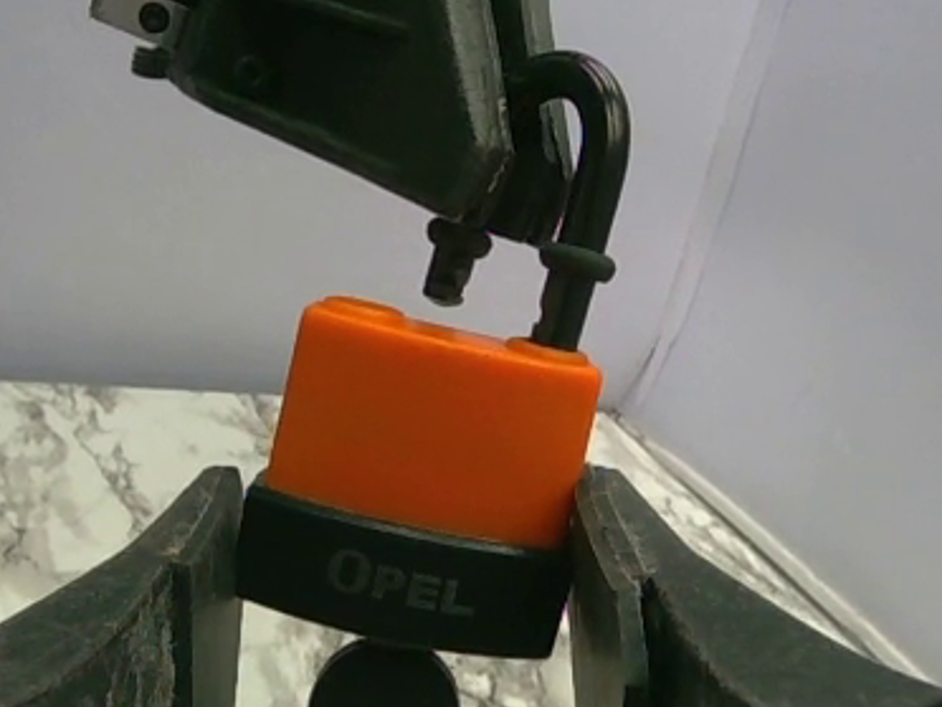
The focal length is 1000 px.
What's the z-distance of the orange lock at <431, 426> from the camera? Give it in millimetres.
130 millimeters
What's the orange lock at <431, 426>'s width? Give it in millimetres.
26 millimeters
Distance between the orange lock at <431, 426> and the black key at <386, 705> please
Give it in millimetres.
41 millimeters
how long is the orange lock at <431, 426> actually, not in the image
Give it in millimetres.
40 millimeters
